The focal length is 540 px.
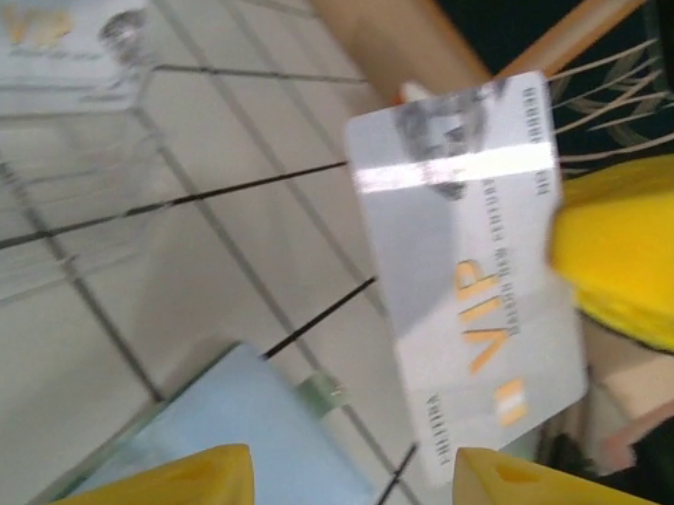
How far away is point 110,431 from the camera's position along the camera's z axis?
0.21 m

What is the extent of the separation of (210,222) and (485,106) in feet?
0.74

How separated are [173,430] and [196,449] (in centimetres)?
1.2

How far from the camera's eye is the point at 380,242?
0.361 ft

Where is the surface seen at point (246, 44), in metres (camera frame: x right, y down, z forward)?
(-0.080, -0.183, 0.487)

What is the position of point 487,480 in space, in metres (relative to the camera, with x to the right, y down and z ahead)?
(0.021, 0.032, 0.075)

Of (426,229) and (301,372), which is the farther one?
(301,372)

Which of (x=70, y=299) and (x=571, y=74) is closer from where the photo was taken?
(x=70, y=299)

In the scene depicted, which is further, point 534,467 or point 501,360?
point 501,360

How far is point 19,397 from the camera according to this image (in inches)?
7.49

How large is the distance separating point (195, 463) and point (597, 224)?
0.10 meters

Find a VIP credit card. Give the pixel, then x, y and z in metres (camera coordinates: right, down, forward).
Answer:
(470, 275), at (0.030, 0.005, 0.121)

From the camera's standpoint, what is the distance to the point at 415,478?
0.32m

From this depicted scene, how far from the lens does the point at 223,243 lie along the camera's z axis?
31.5 cm

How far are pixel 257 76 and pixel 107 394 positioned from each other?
0.33 m

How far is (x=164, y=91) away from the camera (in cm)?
35.8

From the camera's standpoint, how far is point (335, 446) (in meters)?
0.28

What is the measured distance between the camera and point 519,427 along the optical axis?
5.30 inches
